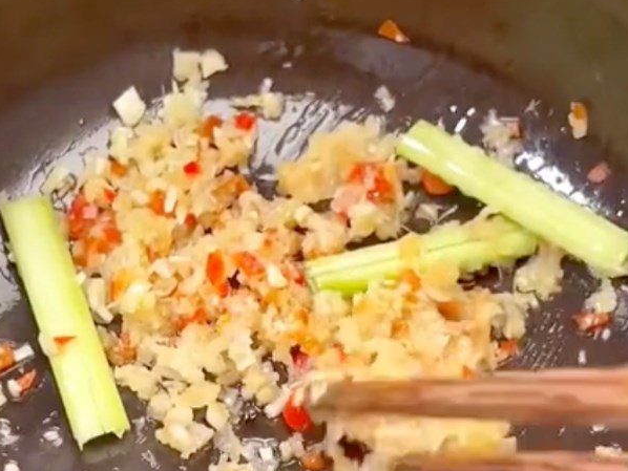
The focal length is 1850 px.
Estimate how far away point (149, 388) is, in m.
0.390
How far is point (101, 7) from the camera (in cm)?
40.7
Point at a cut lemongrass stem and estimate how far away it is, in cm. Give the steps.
Position in the image: (63, 319)
Opposite edges: (21, 199), (105, 434)
Size in pixels = √((105 − 21)² + (434 − 199)²) = 250 px
Physical size ≈ 5.3 cm
Distance from the camera = focal length × physical size ÷ size in pixels = 1850 × 5.3 ÷ 250 = 39.2 cm
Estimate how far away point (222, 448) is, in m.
0.387
